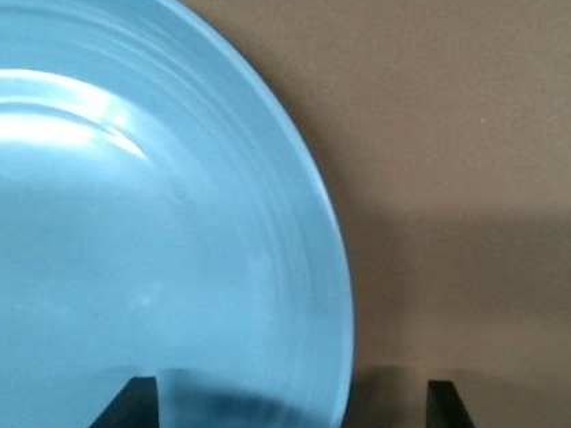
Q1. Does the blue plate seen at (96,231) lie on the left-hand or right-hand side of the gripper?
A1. Left.

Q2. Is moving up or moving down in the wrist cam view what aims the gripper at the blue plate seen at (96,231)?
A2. Up.

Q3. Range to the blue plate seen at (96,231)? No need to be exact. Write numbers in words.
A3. Fifteen centimetres.

